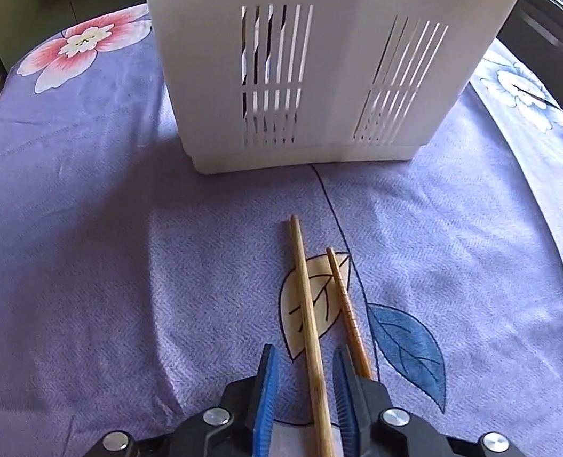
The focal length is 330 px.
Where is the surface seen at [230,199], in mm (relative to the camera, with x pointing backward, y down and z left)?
(-164, -15, 26)

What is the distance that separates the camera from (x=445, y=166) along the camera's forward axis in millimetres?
187

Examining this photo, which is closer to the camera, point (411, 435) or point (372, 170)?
point (411, 435)

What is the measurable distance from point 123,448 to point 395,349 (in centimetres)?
11.7

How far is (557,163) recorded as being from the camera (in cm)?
20.8

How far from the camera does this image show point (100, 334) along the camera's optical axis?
0.129 meters

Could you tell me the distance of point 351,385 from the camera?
86mm

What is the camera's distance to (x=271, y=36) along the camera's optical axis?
10.2cm

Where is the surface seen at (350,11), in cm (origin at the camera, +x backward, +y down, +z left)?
(-9.4, -7.6, -2.2)

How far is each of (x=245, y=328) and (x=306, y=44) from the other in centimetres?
11.6

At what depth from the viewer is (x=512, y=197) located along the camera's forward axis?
0.182m

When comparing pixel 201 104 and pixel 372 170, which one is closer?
pixel 201 104

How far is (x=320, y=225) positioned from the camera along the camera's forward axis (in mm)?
161

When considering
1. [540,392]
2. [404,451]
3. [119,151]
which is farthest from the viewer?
[119,151]

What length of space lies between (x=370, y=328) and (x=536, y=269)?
4.76 inches

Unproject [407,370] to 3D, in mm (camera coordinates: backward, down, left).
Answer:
(-128, 62, -56)

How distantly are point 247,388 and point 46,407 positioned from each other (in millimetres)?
112

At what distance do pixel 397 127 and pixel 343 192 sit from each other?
0.148 ft

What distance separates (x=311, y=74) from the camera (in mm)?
120

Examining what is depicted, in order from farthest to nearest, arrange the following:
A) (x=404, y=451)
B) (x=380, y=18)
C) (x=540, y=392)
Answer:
(x=540, y=392), (x=380, y=18), (x=404, y=451)

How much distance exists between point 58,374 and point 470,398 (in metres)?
0.199

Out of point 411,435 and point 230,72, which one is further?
point 230,72

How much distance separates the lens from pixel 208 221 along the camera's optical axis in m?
0.159
